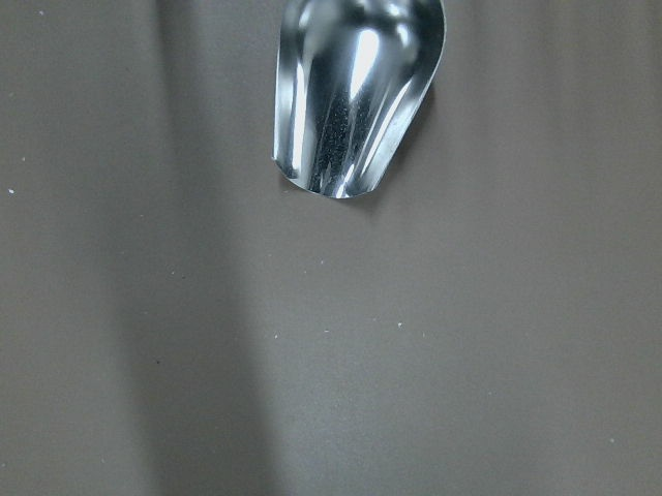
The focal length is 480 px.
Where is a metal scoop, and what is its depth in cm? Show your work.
Position in the image: (357, 59)
Endpoints: (276, 95), (421, 100)
Apparent size = sqrt((421 - 276)^2 + (100 - 95)^2) = 145 px
Real size: about 8.8 cm
Depth = focal length * real size / apparent size = 480 * 8.8 / 145 = 29.1 cm
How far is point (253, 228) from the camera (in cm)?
32.4
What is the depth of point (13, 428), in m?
0.330
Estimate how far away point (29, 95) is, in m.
0.314
